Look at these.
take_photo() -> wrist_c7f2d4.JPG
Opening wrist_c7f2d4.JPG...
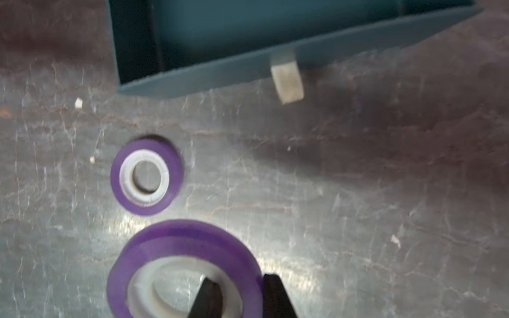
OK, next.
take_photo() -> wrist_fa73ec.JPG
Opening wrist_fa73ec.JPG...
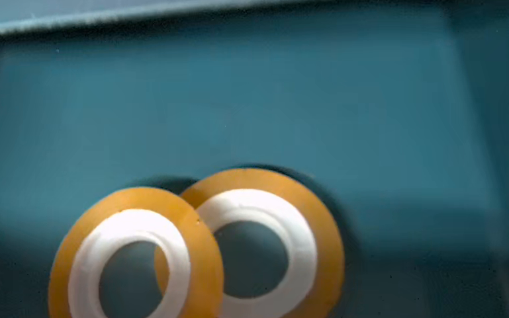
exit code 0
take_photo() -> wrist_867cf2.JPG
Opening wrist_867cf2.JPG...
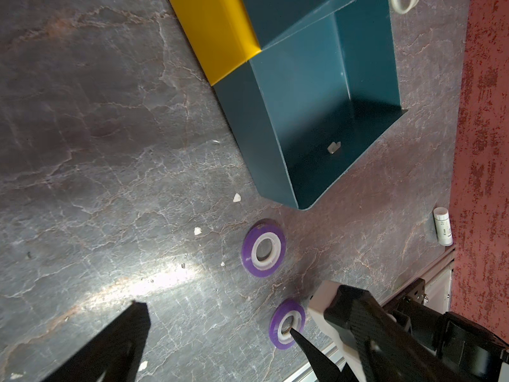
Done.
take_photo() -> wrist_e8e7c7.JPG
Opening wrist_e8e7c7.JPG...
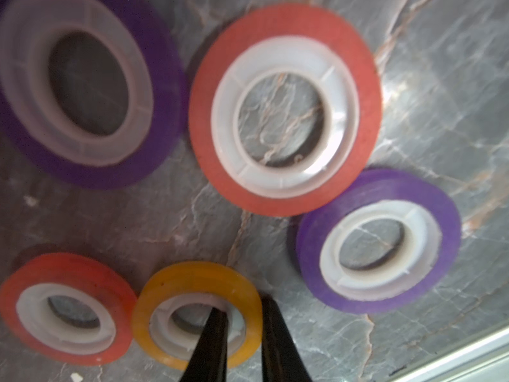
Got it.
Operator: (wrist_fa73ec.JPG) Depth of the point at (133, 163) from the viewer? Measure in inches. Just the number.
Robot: 5.9
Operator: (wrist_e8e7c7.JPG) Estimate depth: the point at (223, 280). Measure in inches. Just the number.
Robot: 3.1
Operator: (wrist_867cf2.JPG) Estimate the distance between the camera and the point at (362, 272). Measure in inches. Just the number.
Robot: 14.2
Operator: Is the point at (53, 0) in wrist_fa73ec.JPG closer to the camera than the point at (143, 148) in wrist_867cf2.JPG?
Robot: Yes
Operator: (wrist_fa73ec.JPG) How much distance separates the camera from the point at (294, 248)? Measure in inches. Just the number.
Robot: 5.1
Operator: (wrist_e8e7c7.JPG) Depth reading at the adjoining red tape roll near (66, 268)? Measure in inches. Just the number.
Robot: 3.1
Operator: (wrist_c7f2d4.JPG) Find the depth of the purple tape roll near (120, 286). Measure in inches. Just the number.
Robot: 3.7
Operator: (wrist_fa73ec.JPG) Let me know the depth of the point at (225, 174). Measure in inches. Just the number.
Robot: 5.4
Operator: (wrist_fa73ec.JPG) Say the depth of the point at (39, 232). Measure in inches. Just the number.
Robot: 5.5
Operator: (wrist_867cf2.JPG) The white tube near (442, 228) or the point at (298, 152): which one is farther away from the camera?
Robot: white tube near (442, 228)
